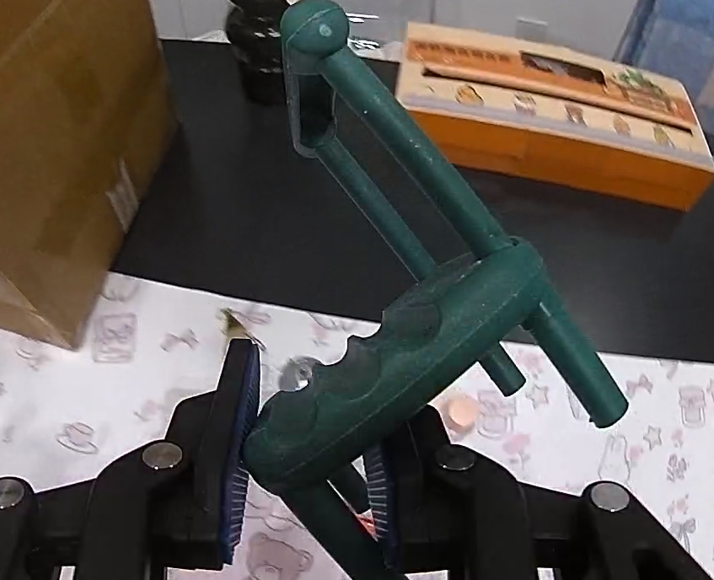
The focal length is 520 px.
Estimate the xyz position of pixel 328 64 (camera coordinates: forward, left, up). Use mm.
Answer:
(87, 5, 41)

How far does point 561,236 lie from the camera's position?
45.7 cm

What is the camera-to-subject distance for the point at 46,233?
302mm

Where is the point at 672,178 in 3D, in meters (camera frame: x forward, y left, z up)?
(0.444, -0.320, 0.100)

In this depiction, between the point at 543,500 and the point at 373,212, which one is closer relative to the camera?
the point at 543,500

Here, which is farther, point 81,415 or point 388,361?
point 81,415

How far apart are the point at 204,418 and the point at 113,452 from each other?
31.0 centimetres

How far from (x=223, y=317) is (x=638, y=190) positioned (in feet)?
1.366

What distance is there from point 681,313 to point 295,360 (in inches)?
13.99

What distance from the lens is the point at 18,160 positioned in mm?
258

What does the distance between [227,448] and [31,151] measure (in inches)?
11.05

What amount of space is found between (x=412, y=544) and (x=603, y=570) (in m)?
0.028

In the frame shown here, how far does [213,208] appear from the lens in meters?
0.451

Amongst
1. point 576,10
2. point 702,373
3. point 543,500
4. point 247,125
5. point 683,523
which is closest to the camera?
point 543,500

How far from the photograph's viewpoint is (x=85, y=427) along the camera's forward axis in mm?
348

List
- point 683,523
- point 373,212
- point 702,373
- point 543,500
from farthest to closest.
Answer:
point 702,373
point 683,523
point 373,212
point 543,500

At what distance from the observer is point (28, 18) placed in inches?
15.12

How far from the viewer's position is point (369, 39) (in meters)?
1.102

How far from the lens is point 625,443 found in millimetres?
365

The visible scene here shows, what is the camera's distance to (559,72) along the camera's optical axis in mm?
466

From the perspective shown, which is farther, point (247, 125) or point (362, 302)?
point (247, 125)

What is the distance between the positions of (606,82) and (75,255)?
1.718ft

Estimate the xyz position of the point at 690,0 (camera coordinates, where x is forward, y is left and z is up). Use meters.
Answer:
(0.551, -0.502, 0.392)
